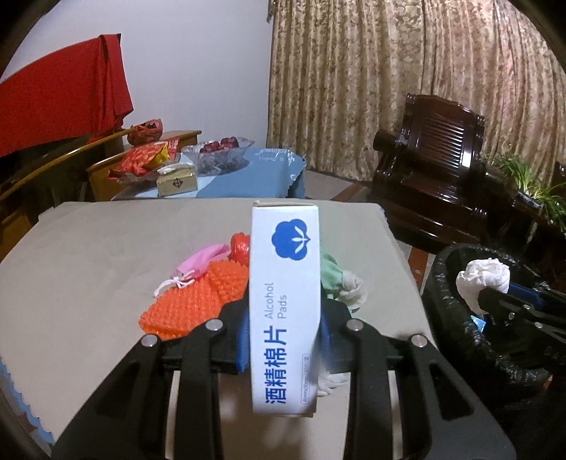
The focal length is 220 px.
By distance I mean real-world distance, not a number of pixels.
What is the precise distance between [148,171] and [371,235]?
2.141ft

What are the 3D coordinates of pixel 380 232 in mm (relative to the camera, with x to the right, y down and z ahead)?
(194, 1, 418)

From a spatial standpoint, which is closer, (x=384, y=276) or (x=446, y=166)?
(x=384, y=276)

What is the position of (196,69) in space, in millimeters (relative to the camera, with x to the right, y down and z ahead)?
(-790, -1446, 1411)

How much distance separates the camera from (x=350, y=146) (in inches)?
79.38

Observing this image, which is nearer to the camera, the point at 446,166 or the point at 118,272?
the point at 118,272

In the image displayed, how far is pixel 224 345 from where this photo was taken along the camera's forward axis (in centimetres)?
6.9

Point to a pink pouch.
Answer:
(201, 260)

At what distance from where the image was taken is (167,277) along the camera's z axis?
30.2 cm

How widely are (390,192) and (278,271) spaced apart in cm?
128.4

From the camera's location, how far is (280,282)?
0.295ft

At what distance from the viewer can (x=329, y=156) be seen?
2191 mm

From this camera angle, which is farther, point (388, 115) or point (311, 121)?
point (311, 121)

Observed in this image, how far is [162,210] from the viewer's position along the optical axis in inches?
19.11

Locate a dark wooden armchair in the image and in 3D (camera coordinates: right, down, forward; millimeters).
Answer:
[435, 170], at (1163, -484, 1351)

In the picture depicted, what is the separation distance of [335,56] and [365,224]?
6.930ft

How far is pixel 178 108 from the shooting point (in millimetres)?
1477

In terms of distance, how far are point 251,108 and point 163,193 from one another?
2.03m

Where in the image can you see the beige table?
(88, 265)

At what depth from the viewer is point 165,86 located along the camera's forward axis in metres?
1.27
